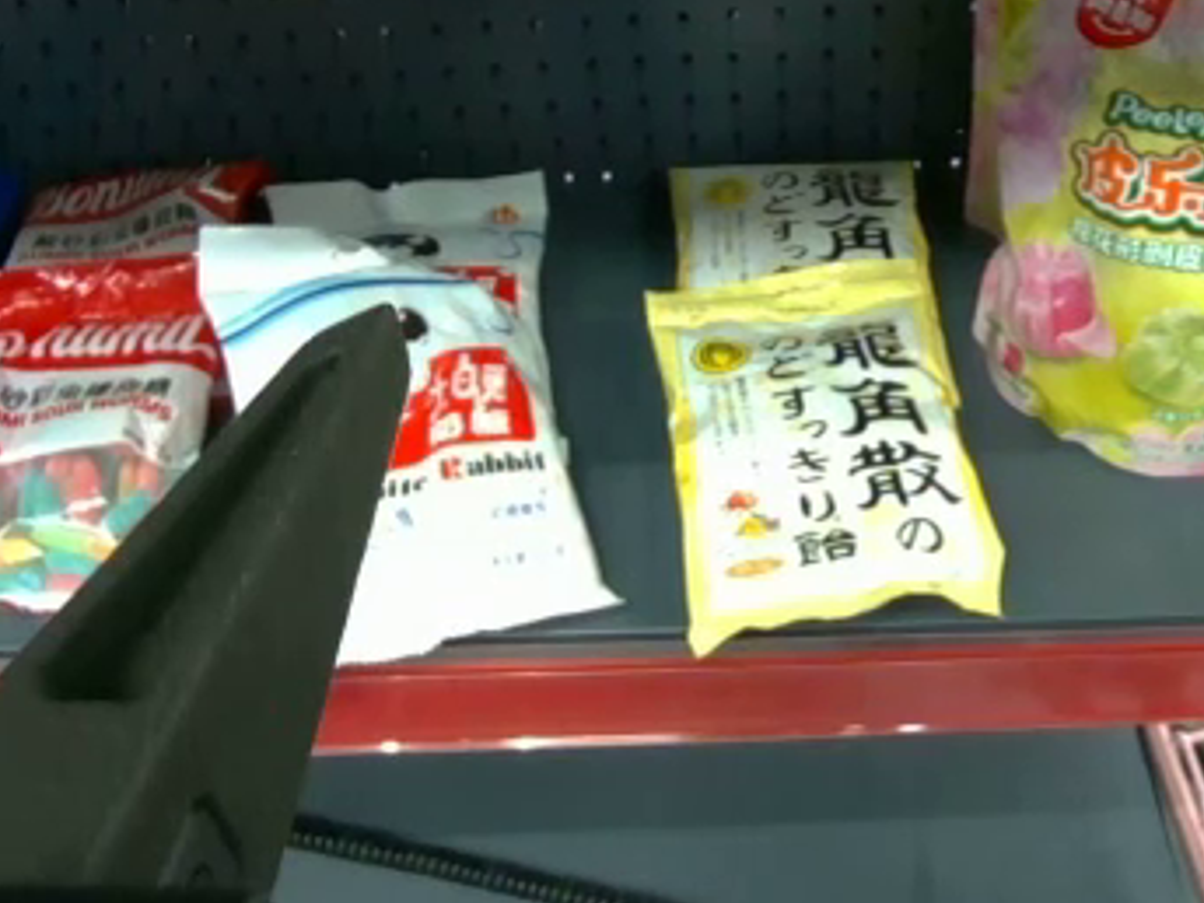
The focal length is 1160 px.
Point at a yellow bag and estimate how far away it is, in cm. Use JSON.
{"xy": [827, 439], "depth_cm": 46.7}
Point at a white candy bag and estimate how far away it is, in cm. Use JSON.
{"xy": [442, 439], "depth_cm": 43.2}
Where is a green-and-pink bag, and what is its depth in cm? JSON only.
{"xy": [1191, 141], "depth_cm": 40.5}
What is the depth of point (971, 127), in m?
0.534
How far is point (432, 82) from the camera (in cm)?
55.8
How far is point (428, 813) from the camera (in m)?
0.729
